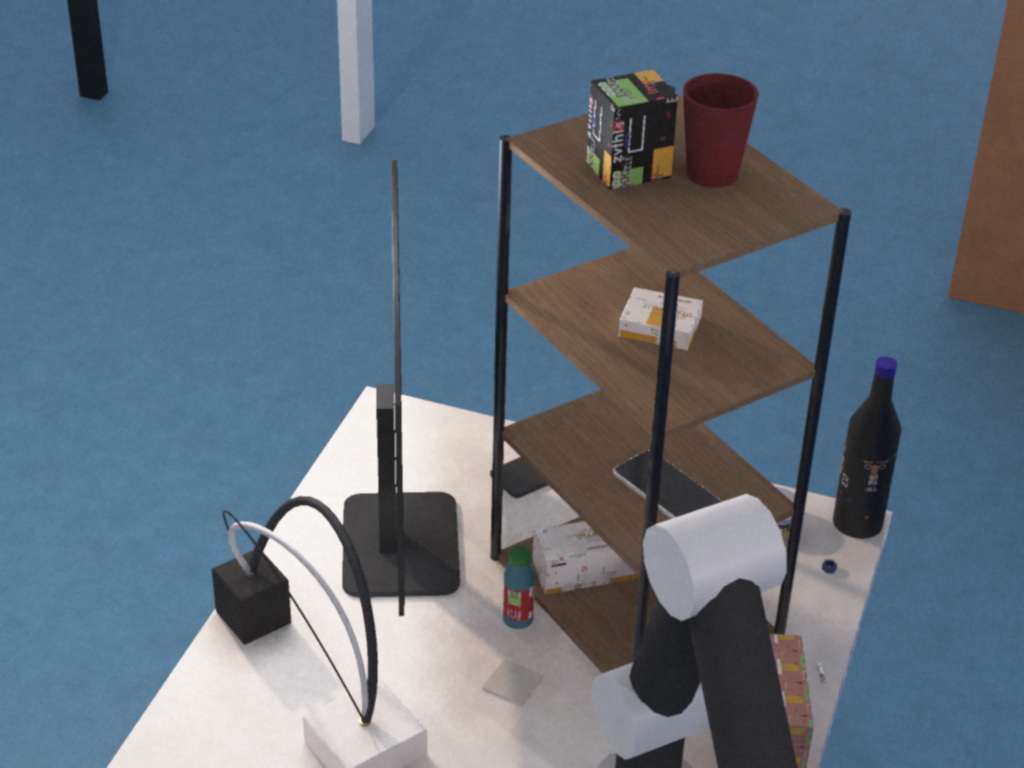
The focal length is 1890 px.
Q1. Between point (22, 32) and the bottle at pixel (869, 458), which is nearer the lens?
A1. bottle at pixel (869, 458)

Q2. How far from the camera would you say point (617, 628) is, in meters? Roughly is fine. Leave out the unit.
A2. 2.6

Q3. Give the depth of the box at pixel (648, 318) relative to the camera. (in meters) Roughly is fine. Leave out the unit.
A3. 2.4

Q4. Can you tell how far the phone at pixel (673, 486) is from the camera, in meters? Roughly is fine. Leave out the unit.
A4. 2.5

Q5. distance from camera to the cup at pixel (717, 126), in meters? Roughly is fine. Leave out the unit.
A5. 2.2

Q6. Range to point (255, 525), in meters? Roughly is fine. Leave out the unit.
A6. 2.4

